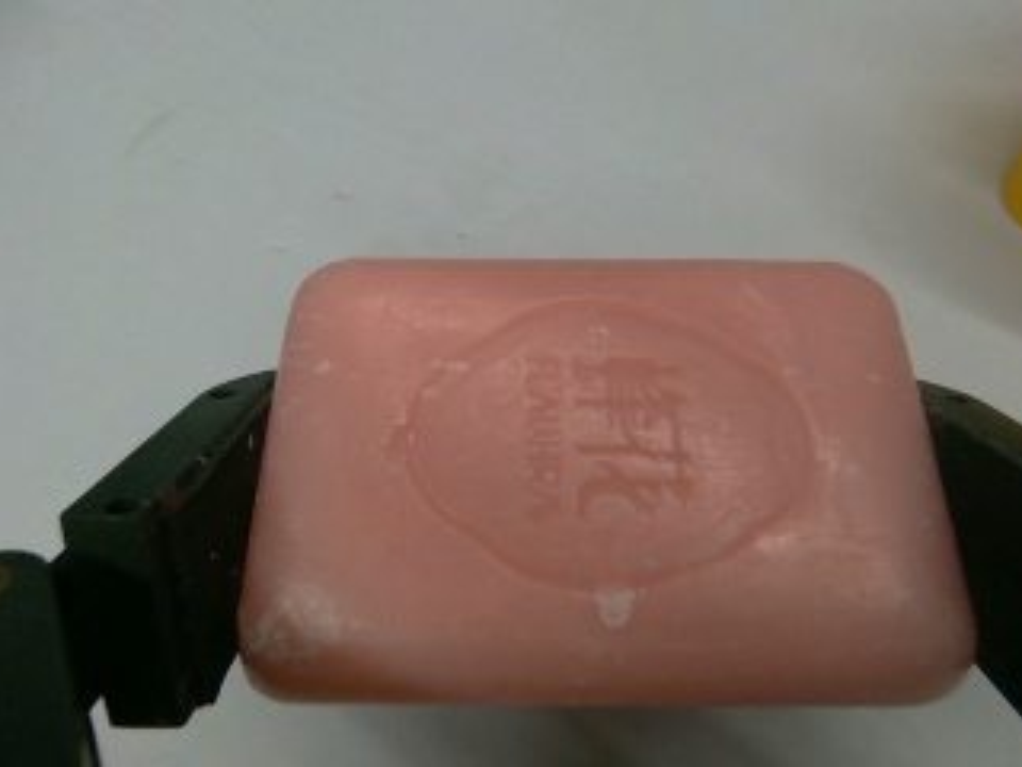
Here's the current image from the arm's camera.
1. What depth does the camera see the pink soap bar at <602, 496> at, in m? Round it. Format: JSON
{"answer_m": 0.07}
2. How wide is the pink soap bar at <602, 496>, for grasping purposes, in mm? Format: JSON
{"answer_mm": 48}
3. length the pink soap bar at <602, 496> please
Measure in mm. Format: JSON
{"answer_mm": 73}
